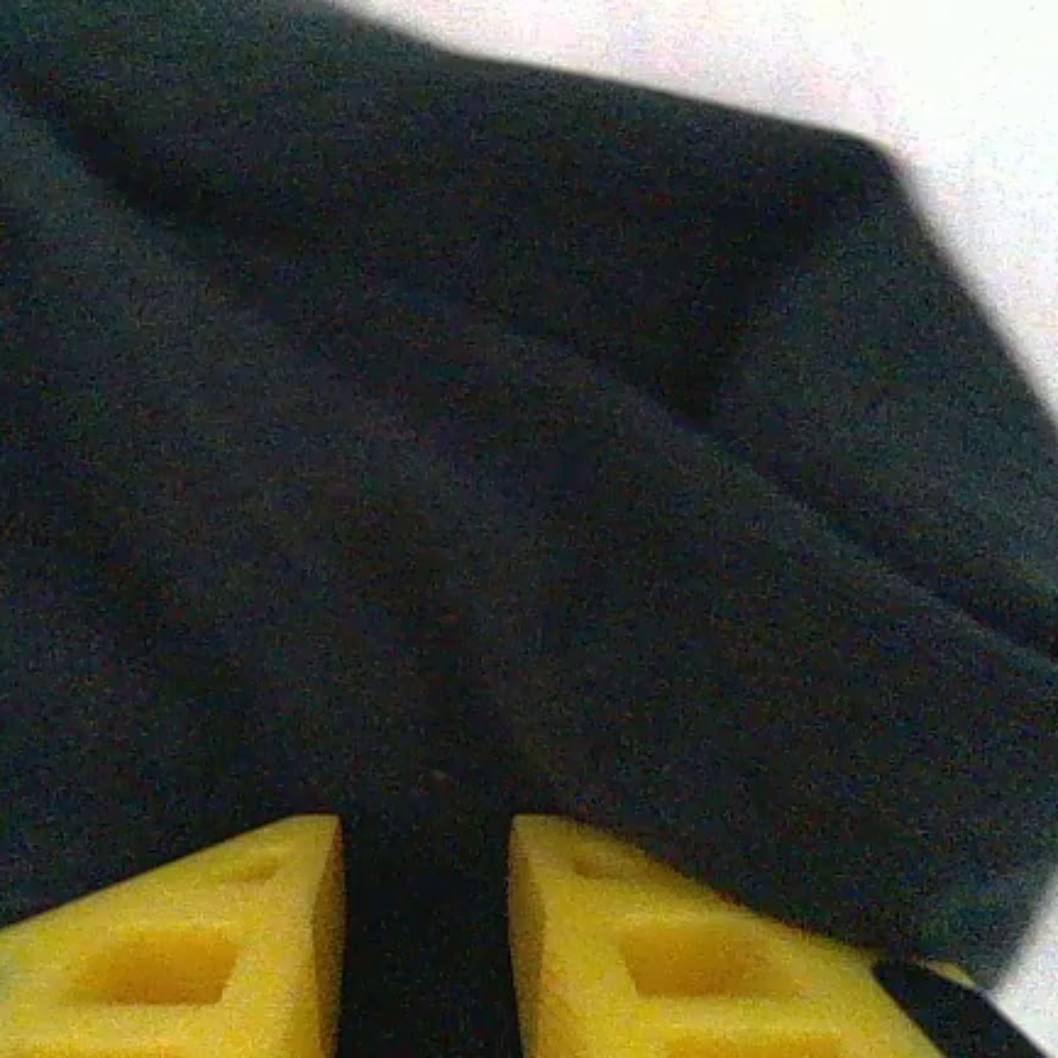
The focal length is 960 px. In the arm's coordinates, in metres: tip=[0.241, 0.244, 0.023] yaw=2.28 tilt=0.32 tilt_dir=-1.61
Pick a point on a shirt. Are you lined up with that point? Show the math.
Shirt: at (252, 404)
Going straight down, the gripper lands at: (429, 854)
Error right in the picture ≈ -0.020 m
Error up in the picture ≈ 0.043 m
Picture right, in the arm's axes = (cos(yaw), sin(yaw)) = (cos(2.28), sin(2.28)) = (-0.651, 0.759)
Picture up, in the arm's axes = (-sin(yaw), cos(yaw)) = (-0.759, -0.651)
Move = error right × picture right + error up × picture up = -0.020 × (-0.651, 0.759) + 0.043 × (-0.759, -0.651) = (-0.020, -0.043) m
Goal = tip + move = (0.241, 0.244) + (-0.020, -0.043) = (0.221, 0.201) m
Length of the move = √((-0.020)² + (-0.043)²) = 0.047 m
Lined up (within 0.02 m)? 0.047 ≥ 0.02, so no
